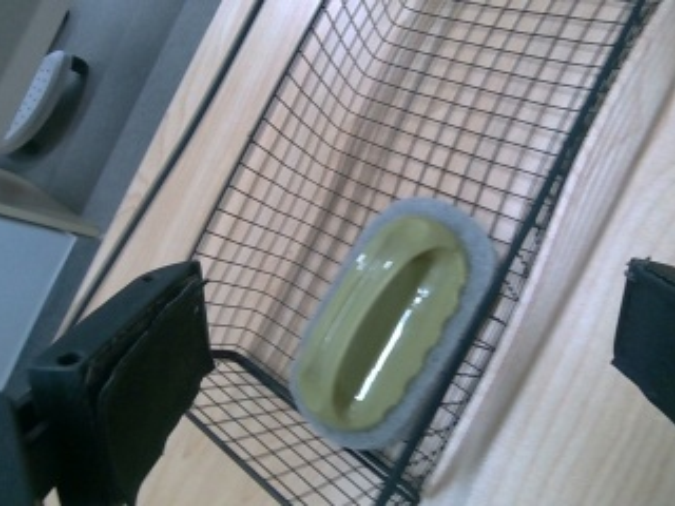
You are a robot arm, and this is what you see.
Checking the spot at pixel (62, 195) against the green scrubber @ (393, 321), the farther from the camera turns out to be the spot at pixel (62, 195).
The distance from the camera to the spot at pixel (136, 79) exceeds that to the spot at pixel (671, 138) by 1295 mm.
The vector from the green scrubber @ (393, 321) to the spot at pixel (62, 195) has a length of 1650 mm.
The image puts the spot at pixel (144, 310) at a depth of 75 mm.
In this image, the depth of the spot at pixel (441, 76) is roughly 278 mm.
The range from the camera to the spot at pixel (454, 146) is 264 mm.
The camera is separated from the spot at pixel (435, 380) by 220 mm.
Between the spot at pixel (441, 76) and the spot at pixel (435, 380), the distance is 180 mm.
